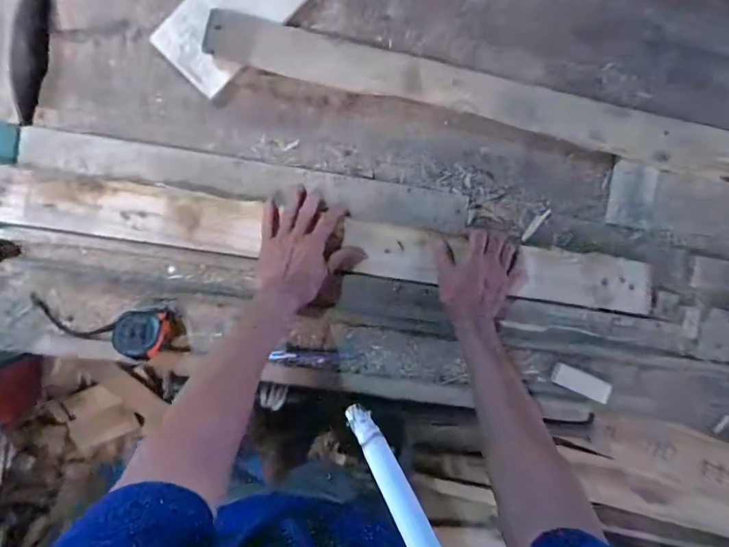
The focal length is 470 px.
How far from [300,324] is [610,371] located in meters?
0.477

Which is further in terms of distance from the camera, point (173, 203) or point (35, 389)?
point (35, 389)

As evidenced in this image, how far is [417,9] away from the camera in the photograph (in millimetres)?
707

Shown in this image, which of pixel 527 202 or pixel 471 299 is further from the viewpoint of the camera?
pixel 527 202

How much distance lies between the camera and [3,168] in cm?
63.9

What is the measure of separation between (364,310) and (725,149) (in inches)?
22.96

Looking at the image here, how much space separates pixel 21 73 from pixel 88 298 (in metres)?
0.320

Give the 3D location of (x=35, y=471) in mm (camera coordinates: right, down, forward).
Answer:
(-824, 497, 1189)

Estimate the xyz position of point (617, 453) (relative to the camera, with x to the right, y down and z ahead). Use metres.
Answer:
(0.491, 0.349, 0.921)

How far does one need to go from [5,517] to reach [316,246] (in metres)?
1.108

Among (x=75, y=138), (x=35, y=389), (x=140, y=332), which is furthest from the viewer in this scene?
(x=35, y=389)

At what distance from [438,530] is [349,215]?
0.624m

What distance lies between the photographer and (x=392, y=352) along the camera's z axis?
0.688 meters

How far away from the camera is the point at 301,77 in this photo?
0.698m

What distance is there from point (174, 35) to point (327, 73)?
0.711 feet

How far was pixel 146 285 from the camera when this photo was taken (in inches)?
25.70

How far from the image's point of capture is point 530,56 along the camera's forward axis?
72.9cm

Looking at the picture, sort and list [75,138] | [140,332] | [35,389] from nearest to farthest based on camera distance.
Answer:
[140,332] < [75,138] < [35,389]

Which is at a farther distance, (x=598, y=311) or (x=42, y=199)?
(x=598, y=311)

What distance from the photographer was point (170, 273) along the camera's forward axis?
65.4cm

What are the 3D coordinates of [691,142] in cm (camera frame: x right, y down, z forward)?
(50.0, -19.9, 72.5)

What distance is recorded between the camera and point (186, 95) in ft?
2.253

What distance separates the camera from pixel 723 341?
724 mm
